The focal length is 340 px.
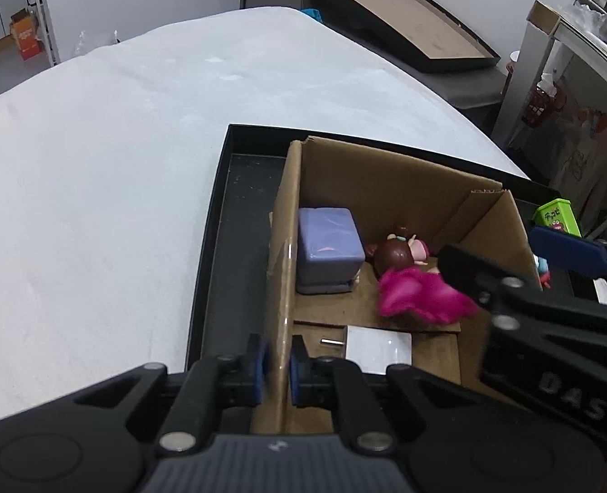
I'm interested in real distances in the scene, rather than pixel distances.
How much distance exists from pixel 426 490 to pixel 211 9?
5.619 feet

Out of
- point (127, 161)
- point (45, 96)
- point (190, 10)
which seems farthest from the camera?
point (190, 10)

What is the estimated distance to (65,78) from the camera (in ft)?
1.167

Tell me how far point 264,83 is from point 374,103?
0.456 ft

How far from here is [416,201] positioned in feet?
0.698

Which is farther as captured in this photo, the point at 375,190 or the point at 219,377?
the point at 375,190

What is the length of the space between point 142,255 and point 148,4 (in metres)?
1.372

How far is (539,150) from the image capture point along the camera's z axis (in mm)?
713

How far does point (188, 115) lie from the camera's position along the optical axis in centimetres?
33.0

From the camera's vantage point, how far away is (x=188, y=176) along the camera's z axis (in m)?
0.282

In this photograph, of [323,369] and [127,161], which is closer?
[323,369]

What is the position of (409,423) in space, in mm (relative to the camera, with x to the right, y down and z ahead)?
(27, 43, 71)

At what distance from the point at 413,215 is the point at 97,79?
43.3cm

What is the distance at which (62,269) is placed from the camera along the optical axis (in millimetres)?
214

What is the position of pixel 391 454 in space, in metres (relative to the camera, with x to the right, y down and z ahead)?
(0.018, 0.040, 0.055)

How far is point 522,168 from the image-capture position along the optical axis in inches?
27.58

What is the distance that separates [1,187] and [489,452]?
41.5 cm

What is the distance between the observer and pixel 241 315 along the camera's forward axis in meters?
0.219

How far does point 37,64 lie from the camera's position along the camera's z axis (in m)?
1.144

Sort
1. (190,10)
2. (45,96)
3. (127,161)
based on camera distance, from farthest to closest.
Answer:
(190,10) > (45,96) > (127,161)

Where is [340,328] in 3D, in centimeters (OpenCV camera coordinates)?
(2.4, 5.4, 21.6)

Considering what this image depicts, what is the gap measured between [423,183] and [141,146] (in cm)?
26.0

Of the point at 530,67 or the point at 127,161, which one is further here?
the point at 530,67
